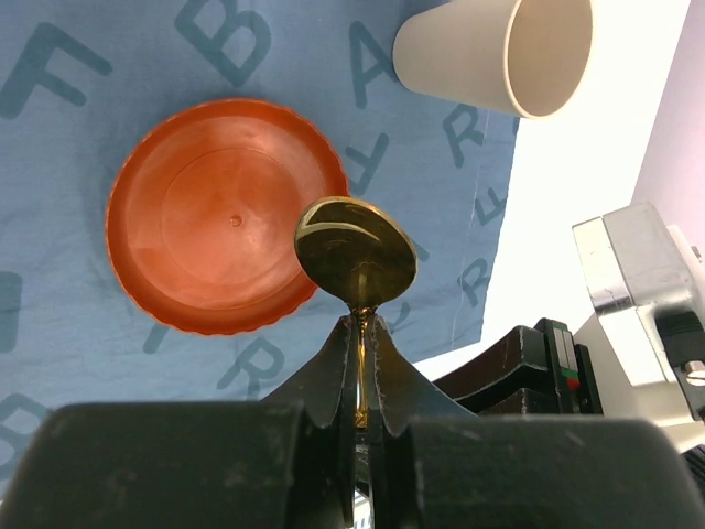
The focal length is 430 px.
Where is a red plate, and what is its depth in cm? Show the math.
Pixel: (212, 195)
Opposite edges: (183, 330), (260, 101)
Size in pixels = sqrt((260 - 183)^2 + (330 - 101)^2) = 242 px
Real size: about 17.0 cm
Depth = focal length * real size / size in pixels = 430 * 17.0 / 242 = 30.2 cm
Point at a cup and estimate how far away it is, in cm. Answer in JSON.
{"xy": [505, 55], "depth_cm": 25.2}
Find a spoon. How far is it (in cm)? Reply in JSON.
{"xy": [354, 250], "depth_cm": 13.2}
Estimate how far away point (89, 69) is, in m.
0.246
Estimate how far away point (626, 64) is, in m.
0.525
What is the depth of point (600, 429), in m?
0.032
